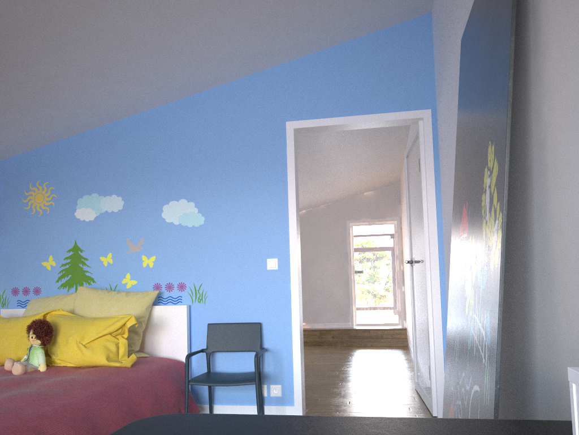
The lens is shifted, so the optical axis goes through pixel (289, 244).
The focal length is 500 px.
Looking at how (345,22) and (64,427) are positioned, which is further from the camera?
(345,22)

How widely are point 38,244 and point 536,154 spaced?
149 inches

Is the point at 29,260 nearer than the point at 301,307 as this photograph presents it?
No

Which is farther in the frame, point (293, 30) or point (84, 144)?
point (84, 144)

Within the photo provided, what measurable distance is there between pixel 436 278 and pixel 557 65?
2.37 metres

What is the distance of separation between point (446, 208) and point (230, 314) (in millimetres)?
1687

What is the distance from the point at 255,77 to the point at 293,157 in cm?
69

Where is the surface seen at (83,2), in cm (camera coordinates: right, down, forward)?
(-104, -122, 253)

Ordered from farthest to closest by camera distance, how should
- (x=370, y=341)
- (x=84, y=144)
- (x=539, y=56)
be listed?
(x=370, y=341) > (x=84, y=144) > (x=539, y=56)

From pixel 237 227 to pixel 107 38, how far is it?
150cm

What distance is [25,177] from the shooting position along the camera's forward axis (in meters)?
4.06

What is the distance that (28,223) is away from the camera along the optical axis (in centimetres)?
403

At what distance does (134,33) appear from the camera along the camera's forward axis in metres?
2.89

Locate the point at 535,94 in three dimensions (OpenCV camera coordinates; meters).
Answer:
(0.66, -0.40, 1.34)

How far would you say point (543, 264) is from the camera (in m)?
1.33

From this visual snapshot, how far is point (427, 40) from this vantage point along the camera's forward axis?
11.6ft

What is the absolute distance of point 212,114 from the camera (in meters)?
3.80

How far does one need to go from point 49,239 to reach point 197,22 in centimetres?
213

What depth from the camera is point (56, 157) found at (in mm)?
4022

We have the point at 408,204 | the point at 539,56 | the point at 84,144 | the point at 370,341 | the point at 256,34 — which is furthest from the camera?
the point at 370,341

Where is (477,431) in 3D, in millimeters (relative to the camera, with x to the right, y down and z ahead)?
(255, 253, 679)

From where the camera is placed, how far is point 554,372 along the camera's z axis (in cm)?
128

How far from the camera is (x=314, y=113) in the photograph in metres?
3.66
